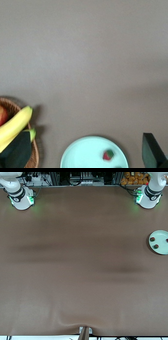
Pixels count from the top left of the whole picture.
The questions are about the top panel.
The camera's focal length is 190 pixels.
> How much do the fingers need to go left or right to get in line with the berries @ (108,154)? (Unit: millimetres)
About 37 mm to the right.
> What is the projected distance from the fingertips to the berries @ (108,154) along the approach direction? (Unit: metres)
Still 0.367 m.
